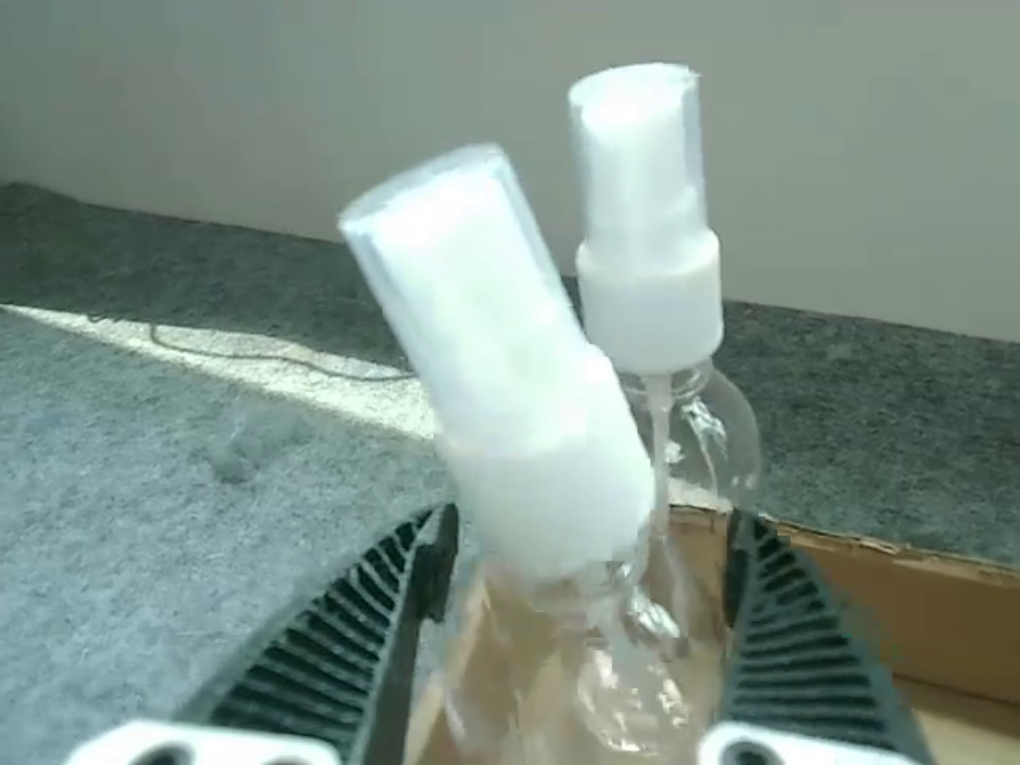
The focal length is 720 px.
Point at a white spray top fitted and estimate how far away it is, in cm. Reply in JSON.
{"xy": [649, 247], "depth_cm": 10.1}
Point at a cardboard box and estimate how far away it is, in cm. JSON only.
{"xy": [944, 612], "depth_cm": 16.3}
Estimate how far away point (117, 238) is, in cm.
45.3
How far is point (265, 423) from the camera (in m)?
0.29
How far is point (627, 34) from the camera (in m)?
0.29
